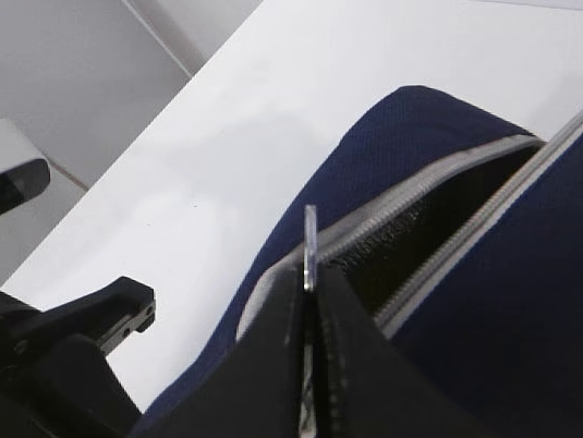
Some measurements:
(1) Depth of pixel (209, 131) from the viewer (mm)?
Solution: The depth is 684 mm.
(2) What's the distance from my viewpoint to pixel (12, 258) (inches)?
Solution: Approximately 48.1 in.
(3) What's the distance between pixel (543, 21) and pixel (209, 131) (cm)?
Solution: The distance is about 40.1 cm.
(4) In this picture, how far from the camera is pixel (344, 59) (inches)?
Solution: About 24.8 in from the camera.
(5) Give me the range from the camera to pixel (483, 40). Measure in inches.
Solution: I'd estimate 21.0 in.
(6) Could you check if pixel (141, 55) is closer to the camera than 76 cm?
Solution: no
